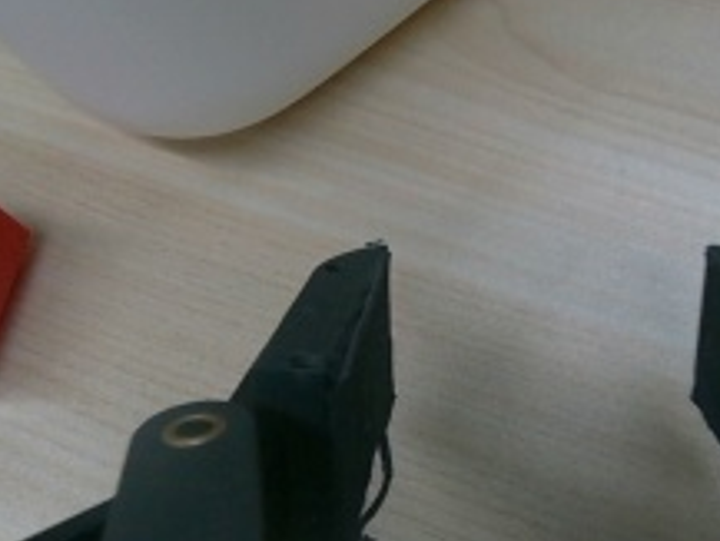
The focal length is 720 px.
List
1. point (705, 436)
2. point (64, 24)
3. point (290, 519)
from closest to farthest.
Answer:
1. point (290, 519)
2. point (705, 436)
3. point (64, 24)

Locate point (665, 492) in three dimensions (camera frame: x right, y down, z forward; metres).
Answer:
(0.047, 0.035, 0.106)

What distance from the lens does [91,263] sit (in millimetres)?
147

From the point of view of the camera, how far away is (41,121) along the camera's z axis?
164 millimetres

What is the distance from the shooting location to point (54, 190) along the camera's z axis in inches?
6.14

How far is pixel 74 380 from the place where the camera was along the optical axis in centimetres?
13.7

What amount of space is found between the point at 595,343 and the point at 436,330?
27 millimetres

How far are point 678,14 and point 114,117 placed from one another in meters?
0.12

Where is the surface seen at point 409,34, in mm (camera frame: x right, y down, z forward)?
(11, -51, 155)

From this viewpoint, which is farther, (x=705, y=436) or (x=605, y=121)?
(x=605, y=121)

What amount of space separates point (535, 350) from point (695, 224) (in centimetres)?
3.8

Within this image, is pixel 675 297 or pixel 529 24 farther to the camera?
pixel 529 24

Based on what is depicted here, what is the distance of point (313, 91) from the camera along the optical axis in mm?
154

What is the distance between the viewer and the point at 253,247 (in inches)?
5.53

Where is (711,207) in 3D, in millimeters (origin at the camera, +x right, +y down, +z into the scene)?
(65, -12, 124)

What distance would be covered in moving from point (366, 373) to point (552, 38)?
3.85 inches

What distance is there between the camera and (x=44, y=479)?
13.0 cm

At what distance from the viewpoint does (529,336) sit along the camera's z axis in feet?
0.40

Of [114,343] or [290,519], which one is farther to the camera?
[114,343]

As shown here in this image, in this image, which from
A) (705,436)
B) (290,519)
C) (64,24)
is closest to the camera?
(290,519)

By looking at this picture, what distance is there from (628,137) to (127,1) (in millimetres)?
92

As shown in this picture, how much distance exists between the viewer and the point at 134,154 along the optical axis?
0.511ft
